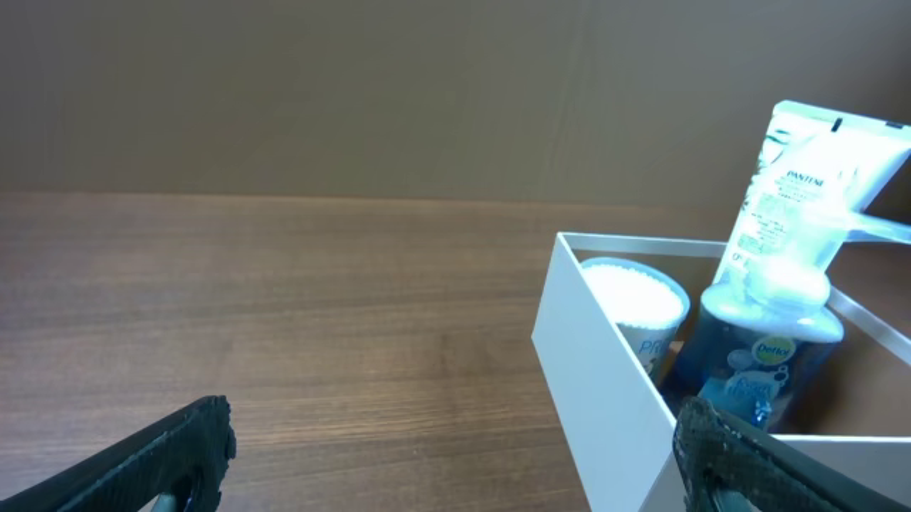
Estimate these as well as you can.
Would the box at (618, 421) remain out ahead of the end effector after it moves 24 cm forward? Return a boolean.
False
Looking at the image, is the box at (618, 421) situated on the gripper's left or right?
Right
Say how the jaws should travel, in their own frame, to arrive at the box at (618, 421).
Right: 8.5 cm / down: 11.1 cm / forward: 10.8 cm
